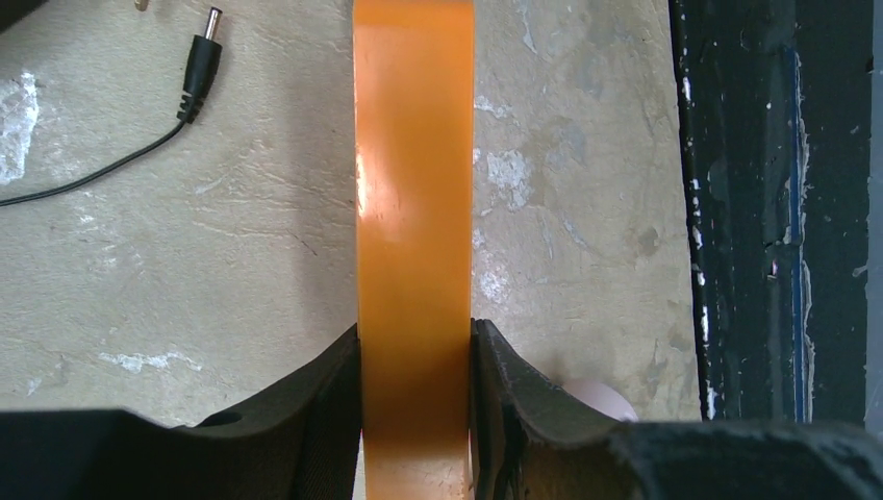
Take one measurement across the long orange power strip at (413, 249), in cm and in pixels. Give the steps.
Real size ≈ 2.9 cm
Endpoints: (357, 249), (471, 249)
Apparent size = 471 - 357 = 114 px
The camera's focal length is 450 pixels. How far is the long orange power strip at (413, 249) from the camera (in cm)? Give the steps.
Depth = focal length * real size / apparent size = 450 * 2.9 / 114 = 11.4 cm
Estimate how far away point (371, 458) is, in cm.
12.5
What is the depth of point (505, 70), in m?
0.173
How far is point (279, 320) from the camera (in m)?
0.162
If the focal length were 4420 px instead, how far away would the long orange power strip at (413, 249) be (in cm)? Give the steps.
Depth = focal length * real size / apparent size = 4420 * 2.9 / 114 = 112.4 cm
